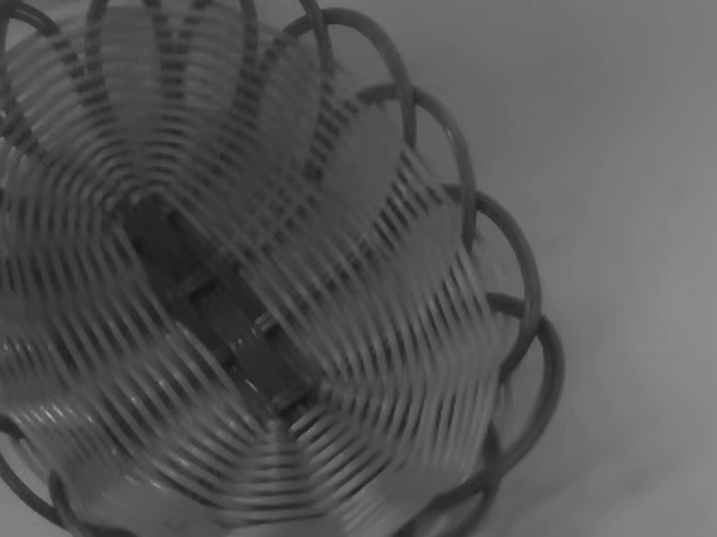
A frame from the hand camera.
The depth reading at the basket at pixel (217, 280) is 275 mm.
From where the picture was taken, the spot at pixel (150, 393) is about 256 mm away.
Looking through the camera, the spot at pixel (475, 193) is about 249 mm away.
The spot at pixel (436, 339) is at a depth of 249 mm.
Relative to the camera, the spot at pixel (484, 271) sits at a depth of 245 mm.
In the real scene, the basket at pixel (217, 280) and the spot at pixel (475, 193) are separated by 68 mm, point to point.
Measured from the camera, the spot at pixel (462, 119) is 304 mm away.
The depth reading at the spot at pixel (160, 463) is 245 mm.
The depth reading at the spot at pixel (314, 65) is 276 mm.
